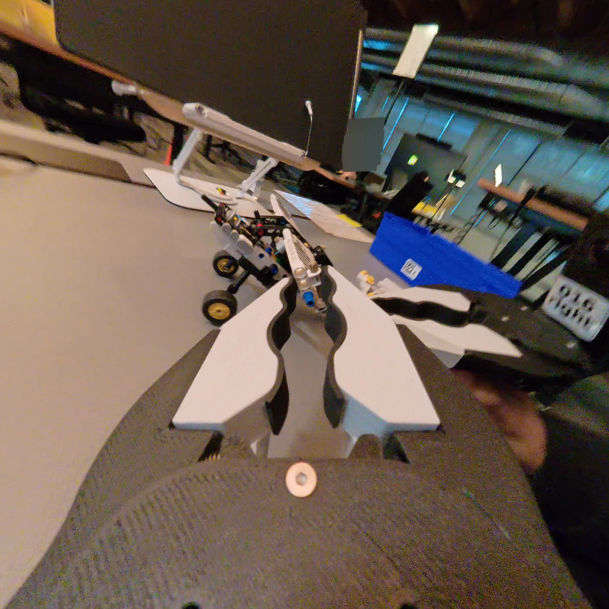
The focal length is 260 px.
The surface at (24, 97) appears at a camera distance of 1416 mm.
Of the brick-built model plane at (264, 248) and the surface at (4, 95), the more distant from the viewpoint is the surface at (4, 95).
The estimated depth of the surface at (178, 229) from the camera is 358 mm.
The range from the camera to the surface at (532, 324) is 184 mm.
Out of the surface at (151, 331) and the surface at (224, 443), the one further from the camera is the surface at (151, 331).
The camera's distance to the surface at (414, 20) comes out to 4238 mm.
